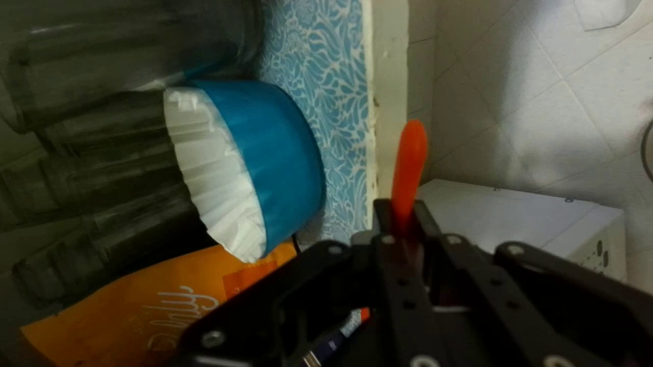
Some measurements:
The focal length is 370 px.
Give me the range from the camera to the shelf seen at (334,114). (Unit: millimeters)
191 mm, roughly.
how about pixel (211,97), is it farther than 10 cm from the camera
Yes.
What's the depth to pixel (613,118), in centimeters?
The camera is 41.1 cm from pixel (613,118).
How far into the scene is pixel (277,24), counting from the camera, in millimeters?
207 mm.
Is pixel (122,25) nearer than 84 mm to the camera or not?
No.
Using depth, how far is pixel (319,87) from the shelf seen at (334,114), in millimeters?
Just about 17 mm.
